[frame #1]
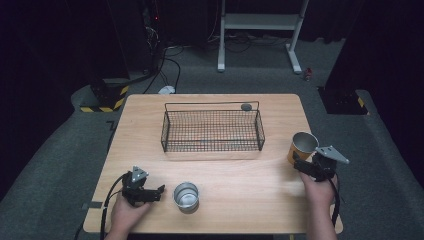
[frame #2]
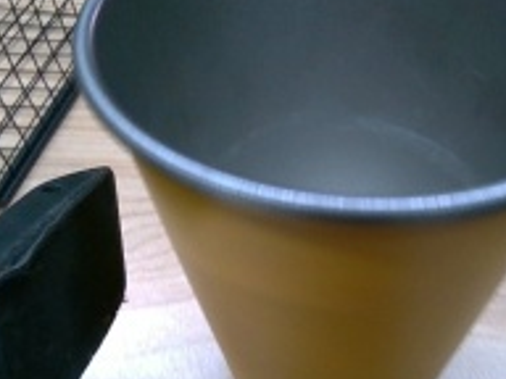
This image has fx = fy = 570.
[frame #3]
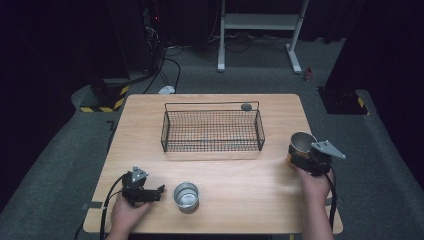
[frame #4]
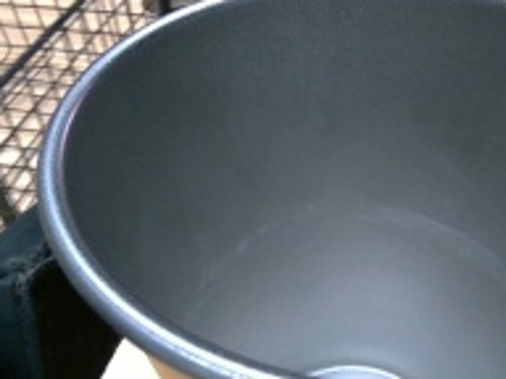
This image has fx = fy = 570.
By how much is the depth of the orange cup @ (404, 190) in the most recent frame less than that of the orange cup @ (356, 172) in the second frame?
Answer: 2.7 cm
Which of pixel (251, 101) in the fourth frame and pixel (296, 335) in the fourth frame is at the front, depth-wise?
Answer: pixel (251, 101) in the fourth frame
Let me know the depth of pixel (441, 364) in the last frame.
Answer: around 12.0 cm
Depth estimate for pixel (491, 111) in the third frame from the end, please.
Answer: around 11.8 cm
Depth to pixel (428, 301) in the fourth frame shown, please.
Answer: around 12.0 cm
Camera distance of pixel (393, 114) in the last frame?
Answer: around 10.5 cm
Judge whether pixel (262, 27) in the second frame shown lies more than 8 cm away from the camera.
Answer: yes
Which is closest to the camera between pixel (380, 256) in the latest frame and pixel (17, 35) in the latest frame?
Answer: pixel (380, 256) in the latest frame
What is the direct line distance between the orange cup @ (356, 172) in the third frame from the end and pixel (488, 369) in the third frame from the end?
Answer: around 7.4 cm
